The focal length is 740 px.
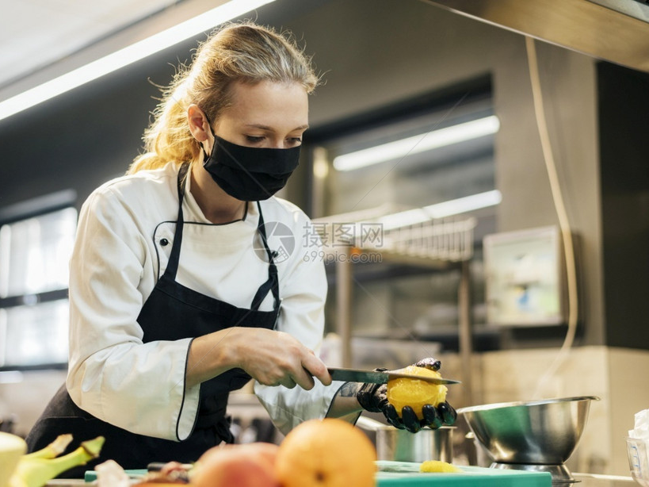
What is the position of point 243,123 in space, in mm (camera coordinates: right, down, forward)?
(-139, -206, 1268)

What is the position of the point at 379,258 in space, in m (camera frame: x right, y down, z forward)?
(0.21, 0.06, 2.86)

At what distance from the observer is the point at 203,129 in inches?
53.3

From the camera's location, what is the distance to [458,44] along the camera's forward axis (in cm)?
308

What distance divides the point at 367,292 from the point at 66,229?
156 cm

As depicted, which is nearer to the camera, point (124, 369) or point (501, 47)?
point (124, 369)

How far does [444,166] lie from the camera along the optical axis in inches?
130

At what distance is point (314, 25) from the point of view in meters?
2.07

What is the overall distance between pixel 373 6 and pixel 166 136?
1868 mm

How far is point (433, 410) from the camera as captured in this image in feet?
3.39

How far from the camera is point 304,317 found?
1.47 m

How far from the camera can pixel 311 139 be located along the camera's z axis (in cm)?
365

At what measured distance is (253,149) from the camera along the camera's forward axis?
4.17ft

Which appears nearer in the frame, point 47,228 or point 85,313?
point 85,313

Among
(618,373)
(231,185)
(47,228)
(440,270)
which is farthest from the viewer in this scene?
(440,270)

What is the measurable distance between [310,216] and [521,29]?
2413 millimetres

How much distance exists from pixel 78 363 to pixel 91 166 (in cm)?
65

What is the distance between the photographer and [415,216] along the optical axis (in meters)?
3.23

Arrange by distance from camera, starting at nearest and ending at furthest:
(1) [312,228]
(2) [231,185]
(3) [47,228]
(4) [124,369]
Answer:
(4) [124,369]
(2) [231,185]
(1) [312,228]
(3) [47,228]

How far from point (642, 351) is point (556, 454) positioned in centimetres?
167

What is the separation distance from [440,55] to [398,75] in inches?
8.6

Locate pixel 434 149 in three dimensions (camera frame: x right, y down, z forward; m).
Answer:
(0.50, -0.43, 3.35)

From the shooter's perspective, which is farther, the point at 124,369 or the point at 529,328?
the point at 529,328
